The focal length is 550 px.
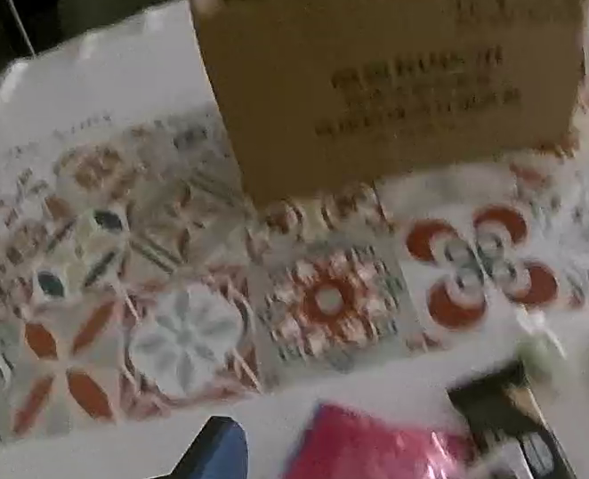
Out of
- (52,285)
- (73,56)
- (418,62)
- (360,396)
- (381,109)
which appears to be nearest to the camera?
(360,396)

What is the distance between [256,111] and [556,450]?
0.243m

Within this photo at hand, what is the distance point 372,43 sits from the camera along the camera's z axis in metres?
0.286

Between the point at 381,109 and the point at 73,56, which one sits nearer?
the point at 381,109

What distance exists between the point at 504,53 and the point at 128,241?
0.283 meters

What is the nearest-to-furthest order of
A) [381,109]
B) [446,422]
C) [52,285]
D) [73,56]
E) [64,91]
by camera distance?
[446,422], [381,109], [52,285], [64,91], [73,56]

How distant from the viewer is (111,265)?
14.89 inches

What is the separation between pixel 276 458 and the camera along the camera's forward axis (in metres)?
0.259

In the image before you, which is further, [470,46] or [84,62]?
[84,62]

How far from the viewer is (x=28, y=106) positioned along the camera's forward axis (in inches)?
23.67

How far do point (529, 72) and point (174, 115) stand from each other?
12.36 inches

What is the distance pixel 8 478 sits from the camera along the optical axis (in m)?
0.284

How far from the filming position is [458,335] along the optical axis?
0.279 m

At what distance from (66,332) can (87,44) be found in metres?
0.475

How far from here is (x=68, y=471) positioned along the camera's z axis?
27.9cm

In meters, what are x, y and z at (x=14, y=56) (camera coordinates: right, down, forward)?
(-0.928, -0.584, 1.534)

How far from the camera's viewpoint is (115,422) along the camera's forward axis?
294 mm

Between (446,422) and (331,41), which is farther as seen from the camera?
(331,41)

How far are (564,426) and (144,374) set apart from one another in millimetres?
234

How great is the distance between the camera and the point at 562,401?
9.37 inches

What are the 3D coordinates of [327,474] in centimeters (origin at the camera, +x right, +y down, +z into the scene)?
(1.1, 10.0, 22.0)

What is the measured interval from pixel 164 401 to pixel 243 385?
0.160 ft

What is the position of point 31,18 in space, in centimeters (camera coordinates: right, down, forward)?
(-86.7, -69.4, 149.9)
